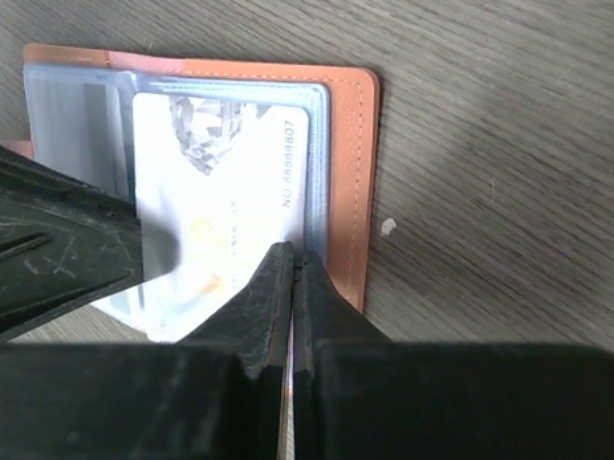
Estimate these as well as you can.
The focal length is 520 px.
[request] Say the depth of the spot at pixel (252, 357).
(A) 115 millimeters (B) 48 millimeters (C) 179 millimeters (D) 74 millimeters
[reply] D
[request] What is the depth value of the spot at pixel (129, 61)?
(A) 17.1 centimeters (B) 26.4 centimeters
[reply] A
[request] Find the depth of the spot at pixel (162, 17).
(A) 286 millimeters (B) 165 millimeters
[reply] B
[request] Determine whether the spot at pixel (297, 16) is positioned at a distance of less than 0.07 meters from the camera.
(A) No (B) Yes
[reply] A
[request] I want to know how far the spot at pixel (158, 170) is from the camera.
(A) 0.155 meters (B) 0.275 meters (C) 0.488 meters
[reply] A
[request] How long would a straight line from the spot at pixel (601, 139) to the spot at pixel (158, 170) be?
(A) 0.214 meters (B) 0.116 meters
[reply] B
